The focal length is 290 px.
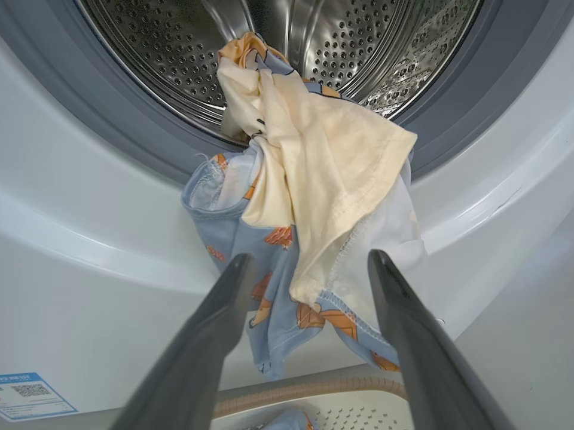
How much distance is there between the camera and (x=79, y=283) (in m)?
0.190

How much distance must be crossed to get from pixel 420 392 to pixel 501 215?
0.811ft

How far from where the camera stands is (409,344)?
0.221 feet

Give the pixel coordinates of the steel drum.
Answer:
(332,42)

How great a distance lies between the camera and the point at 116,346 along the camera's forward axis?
24.5cm

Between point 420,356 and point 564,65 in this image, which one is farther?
point 564,65

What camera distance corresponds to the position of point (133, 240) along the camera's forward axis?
198 mm

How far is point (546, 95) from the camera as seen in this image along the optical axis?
187 mm

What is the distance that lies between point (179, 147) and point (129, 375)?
0.232 m

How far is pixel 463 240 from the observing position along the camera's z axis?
253 millimetres

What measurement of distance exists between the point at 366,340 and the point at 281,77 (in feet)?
0.602

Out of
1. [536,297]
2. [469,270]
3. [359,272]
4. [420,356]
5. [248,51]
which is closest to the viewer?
[420,356]

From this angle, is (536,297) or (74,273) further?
(536,297)

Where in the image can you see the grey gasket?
[117, 125]

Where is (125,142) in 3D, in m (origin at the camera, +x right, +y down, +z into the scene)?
(-0.083, -0.038, 0.157)

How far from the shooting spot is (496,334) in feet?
1.556

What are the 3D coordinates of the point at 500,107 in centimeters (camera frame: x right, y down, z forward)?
(14.7, -7.4, 18.3)

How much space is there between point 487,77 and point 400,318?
206 mm

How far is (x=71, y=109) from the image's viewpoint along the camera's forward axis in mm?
141

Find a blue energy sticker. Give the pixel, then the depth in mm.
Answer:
(14, 395), 258 mm
